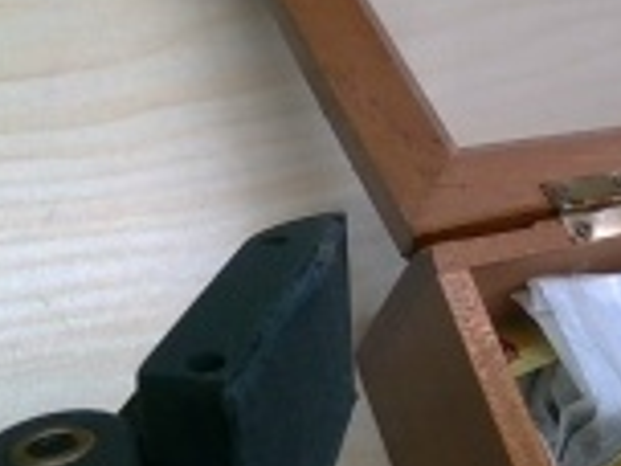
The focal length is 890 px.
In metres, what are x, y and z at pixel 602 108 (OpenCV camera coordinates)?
(0.086, -0.037, 0.252)

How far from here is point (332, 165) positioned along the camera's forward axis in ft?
0.74

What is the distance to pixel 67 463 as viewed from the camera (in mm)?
71

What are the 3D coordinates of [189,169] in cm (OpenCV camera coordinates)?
(-2.6, -1.5, 21.7)

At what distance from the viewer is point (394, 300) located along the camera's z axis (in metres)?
0.17

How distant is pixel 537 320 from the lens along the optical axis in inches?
6.61

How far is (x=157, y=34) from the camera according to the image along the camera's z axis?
235mm

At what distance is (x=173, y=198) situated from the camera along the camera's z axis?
212 mm

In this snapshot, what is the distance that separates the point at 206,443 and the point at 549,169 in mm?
122

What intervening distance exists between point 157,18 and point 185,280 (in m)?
0.07

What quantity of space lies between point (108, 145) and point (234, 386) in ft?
0.49

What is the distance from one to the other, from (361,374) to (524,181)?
0.185 feet

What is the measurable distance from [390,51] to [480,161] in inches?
1.46

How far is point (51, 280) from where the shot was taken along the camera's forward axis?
0.20 m

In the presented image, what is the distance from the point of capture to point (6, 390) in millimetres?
184

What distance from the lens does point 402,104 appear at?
0.18m

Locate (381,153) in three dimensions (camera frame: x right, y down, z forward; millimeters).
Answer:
(14, -16, 175)

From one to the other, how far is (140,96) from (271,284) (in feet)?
0.48
